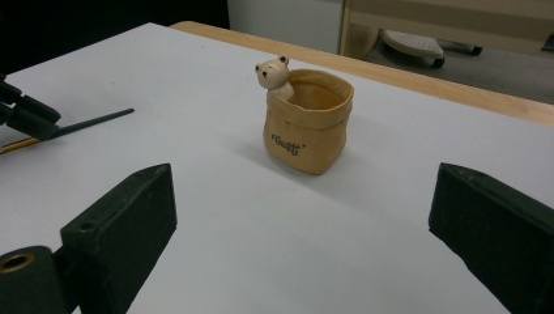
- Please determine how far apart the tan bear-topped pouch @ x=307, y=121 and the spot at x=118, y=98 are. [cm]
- Best guess: 30.4 centimeters.
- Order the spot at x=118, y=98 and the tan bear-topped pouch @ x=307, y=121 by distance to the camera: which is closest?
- the tan bear-topped pouch @ x=307, y=121
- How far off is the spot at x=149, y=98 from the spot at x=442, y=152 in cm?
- About 37.7 centimeters.
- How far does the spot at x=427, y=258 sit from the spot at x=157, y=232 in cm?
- Around 20.9 centimeters, point to point.
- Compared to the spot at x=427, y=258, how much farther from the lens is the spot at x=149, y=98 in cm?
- 18.4 centimeters.
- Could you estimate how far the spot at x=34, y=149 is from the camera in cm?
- Its depth is about 32.5 centimeters.
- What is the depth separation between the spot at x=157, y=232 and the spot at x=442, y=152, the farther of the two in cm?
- My estimate is 22.2 centimeters.
